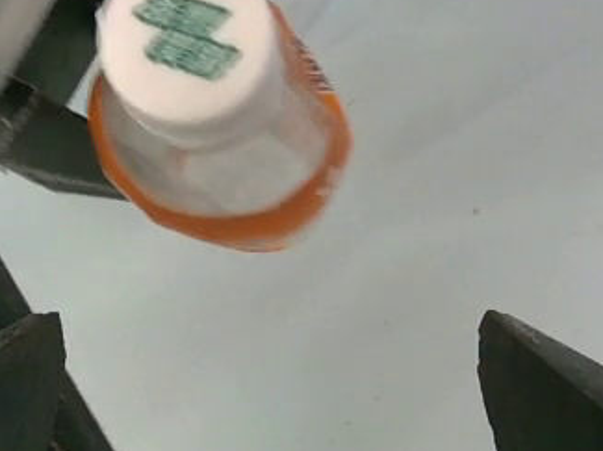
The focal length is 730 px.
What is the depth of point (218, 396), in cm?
40.5
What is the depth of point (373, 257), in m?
0.42
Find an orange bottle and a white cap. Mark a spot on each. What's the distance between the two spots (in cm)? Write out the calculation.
Orange bottle: at (218, 119), depth: about 11.9 cm
White cap: at (184, 25), depth: about 11.9 cm
Offset across the image: about 1.7 cm
Depth offset = 11.9 - 11.9 = 0.0 cm
Total distance = sqrt(offset across the image^2 + depth offset^2) = sqrt(1.7^2 + 0.0^2) = 1.7 cm
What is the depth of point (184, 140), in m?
0.12
